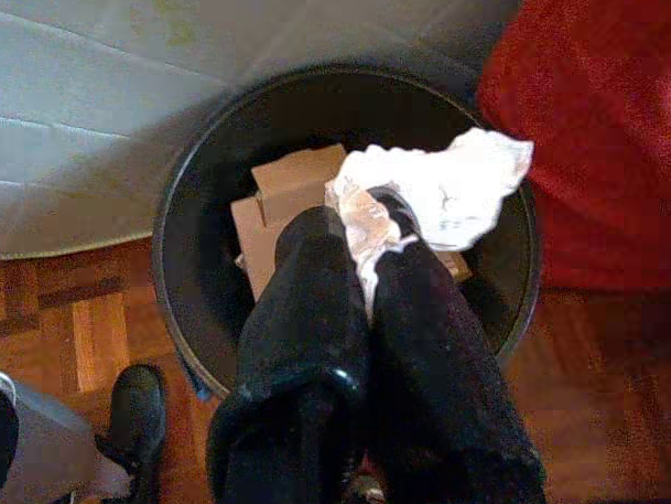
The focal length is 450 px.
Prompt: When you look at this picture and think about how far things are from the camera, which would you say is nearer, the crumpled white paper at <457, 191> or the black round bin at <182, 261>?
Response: the crumpled white paper

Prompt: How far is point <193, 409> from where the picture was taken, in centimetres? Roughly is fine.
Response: 60 cm

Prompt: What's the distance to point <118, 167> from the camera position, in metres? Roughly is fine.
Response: 0.47 m

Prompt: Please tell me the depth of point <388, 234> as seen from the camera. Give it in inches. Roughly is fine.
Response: 3 in

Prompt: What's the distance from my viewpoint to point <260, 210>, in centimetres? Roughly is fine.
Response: 43 cm

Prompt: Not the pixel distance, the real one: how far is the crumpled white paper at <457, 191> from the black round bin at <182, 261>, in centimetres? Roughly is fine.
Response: 30 cm

